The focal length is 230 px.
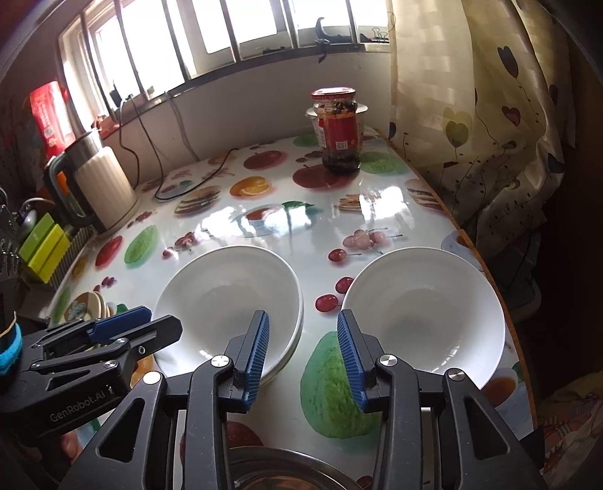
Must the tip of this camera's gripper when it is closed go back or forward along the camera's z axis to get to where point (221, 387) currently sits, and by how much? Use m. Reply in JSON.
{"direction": "back", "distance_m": 0.061}

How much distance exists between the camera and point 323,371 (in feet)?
0.550

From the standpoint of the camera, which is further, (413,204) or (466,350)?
(413,204)

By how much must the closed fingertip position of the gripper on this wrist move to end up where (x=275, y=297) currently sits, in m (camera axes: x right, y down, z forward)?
(-0.019, -0.008, 0.027)

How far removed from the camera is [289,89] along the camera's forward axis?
446mm

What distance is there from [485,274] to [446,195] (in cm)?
27.5

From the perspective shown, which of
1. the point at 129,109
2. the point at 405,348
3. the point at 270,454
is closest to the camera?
the point at 270,454

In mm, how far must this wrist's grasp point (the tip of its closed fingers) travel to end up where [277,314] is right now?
28

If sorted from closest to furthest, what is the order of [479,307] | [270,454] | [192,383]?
[192,383]
[270,454]
[479,307]

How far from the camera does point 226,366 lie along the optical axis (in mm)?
75

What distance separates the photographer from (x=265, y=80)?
426mm

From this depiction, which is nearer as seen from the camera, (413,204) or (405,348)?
(405,348)

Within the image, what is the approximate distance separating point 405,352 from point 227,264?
0.152 metres

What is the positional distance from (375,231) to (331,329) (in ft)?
0.418

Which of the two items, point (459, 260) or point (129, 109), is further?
point (129, 109)

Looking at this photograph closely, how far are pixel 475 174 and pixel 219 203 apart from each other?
481mm

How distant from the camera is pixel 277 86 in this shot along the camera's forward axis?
438 mm

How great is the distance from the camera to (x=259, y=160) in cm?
45.6

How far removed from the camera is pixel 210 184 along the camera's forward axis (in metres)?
0.426

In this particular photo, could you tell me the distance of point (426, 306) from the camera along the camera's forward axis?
15.0 cm

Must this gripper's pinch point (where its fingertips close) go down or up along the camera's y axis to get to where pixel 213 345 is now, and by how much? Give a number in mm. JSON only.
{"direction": "down", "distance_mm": 33}

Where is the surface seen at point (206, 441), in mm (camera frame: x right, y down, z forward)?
(-24, 48, 42)

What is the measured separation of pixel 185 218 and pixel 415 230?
348 millimetres

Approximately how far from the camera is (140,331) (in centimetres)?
11.1

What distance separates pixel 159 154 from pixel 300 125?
16.22 inches

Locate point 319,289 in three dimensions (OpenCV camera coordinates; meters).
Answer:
(0.017, 0.032, 0.220)

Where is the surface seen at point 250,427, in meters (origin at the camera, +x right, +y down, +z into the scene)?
(-0.040, 0.135, 0.144)
